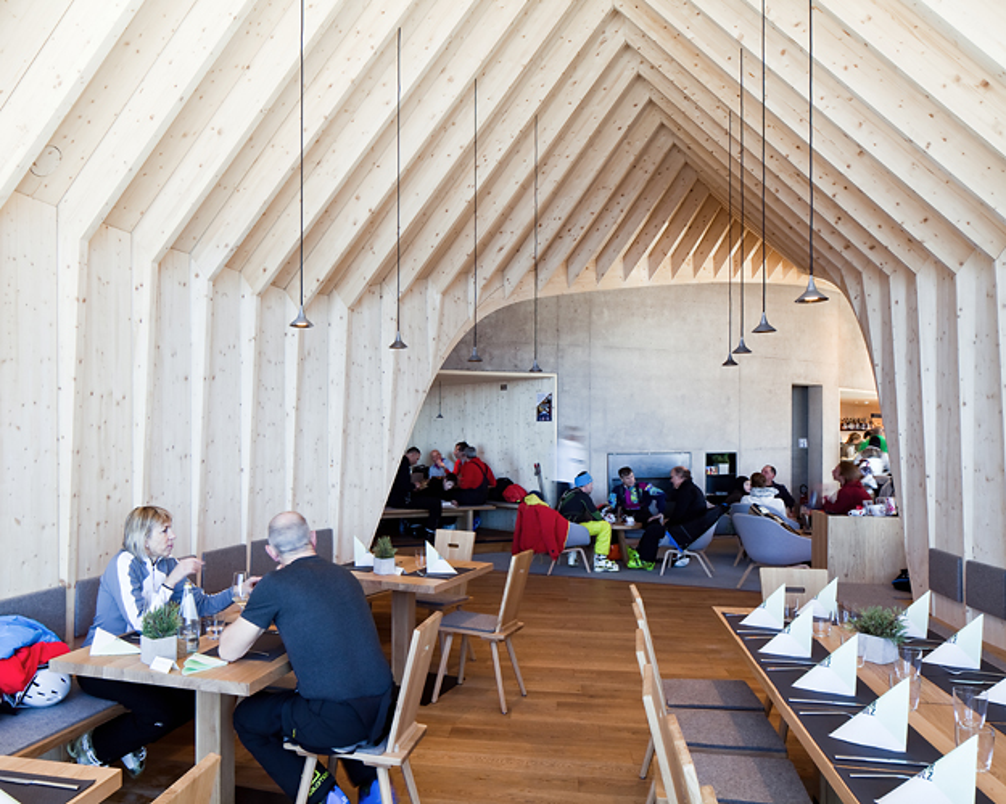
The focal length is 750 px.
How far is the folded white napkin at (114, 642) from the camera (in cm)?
323.0
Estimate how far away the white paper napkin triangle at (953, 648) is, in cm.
330.1
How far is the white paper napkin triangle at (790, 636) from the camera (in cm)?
335.9
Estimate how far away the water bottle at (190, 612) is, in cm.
329.9
